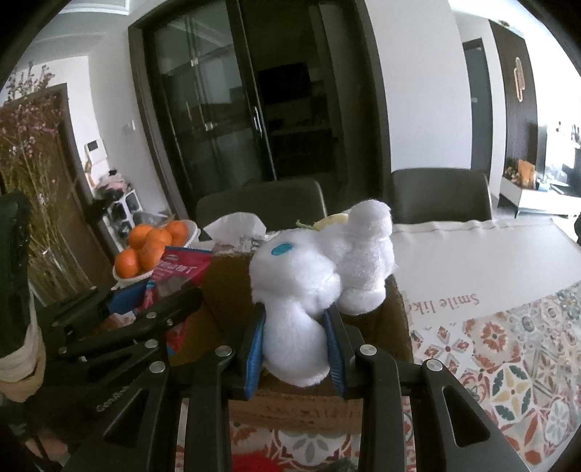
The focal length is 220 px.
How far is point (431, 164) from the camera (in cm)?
112.4
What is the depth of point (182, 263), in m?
0.155
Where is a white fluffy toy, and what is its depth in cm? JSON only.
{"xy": [303, 271], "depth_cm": 10.5}
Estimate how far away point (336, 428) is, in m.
0.149
